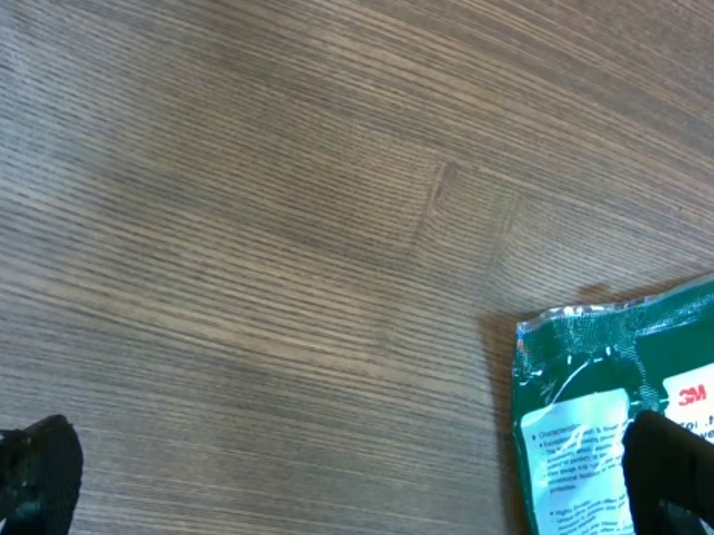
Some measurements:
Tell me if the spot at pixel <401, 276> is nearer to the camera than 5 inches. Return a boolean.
false
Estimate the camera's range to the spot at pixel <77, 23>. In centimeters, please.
~16.9 centimeters
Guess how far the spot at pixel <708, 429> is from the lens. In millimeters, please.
~230 millimeters
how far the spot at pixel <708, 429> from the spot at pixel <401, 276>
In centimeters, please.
~16.6 centimeters
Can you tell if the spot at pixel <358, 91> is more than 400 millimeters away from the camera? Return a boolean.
false
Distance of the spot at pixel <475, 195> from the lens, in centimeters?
~20.9 centimeters
